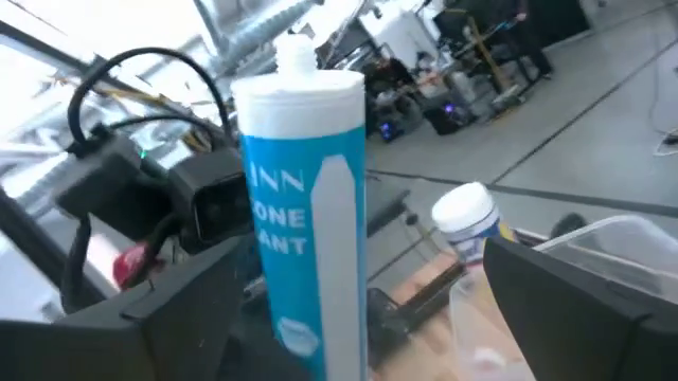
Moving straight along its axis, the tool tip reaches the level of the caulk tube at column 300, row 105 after 1.0cm.
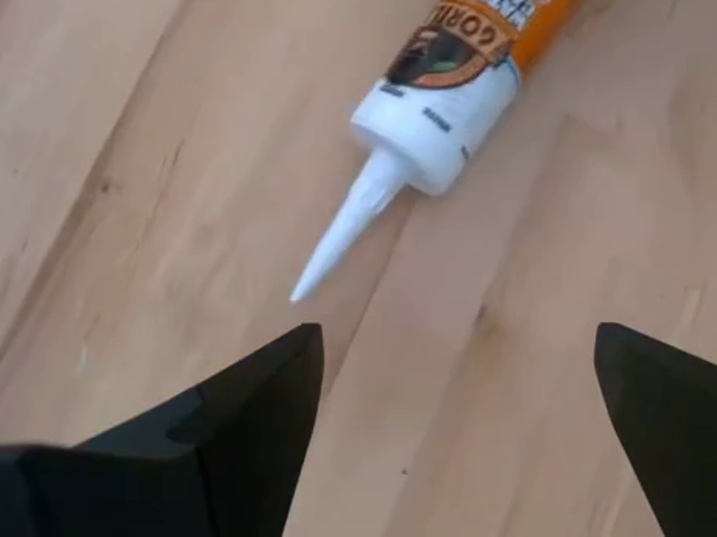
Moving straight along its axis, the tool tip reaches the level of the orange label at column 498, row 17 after 11.7cm.
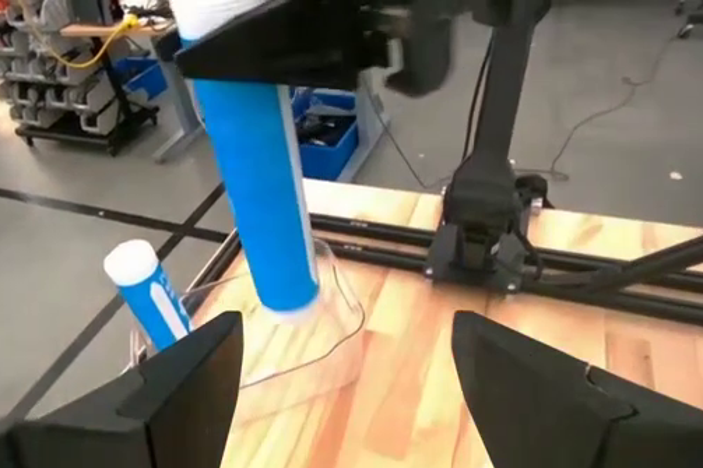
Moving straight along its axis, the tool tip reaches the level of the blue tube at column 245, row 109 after 14.3cm.
